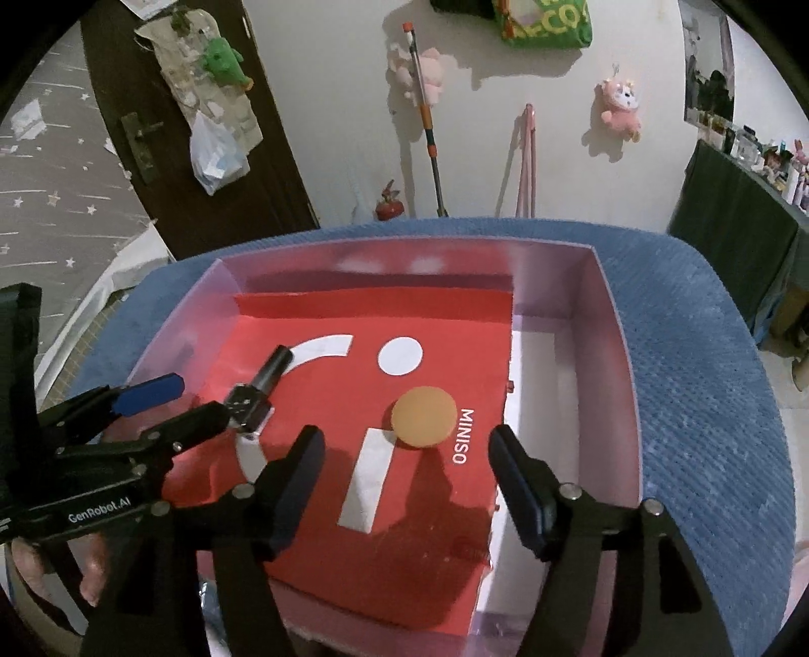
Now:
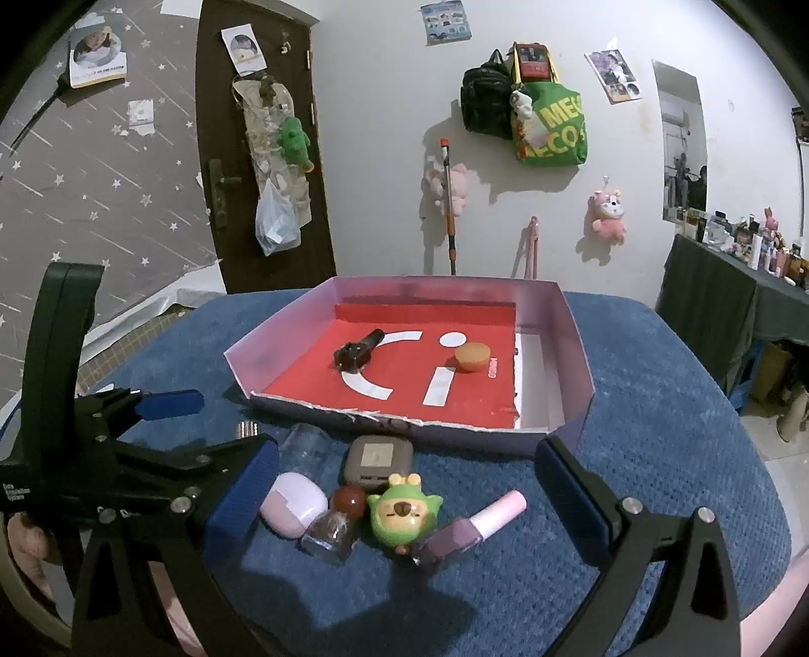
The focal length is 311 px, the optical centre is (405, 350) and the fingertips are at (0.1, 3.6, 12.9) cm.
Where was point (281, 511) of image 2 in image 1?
out of view
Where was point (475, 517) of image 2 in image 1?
out of view
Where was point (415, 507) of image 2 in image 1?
out of view
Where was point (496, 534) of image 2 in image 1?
out of view
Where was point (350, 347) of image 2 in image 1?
[236, 400]
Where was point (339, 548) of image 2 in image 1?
out of view
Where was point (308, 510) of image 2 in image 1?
out of view
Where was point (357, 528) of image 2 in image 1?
out of view
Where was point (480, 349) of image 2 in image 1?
[436, 417]
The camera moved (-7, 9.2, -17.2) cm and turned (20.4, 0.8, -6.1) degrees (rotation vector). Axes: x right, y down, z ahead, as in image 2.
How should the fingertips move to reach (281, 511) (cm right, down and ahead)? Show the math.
In image 1: out of view, so can't triangulate
Estimated depth ≈ 17.3 cm
Right of the camera ≈ -8.1 cm
Down from the camera ≈ 10.6 cm
Offset = (right, down, depth) - fingertips = (-8.1, 10.6, 17.3) - (0.1, 3.6, 12.9) = (-8.2, 7.0, 4.4) cm
Would the fingertips close on that exact spot? no
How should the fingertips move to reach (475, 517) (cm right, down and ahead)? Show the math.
In image 1: out of view, so can't triangulate
Estimated depth ≈ 16.3 cm
Right of the camera ≈ 4.2 cm
Down from the camera ≈ 9.9 cm
Offset = (right, down, depth) - fingertips = (4.2, 9.9, 16.3) - (0.1, 3.6, 12.9) = (4.1, 6.3, 3.4) cm
Would the fingertips close on that exact spot? no
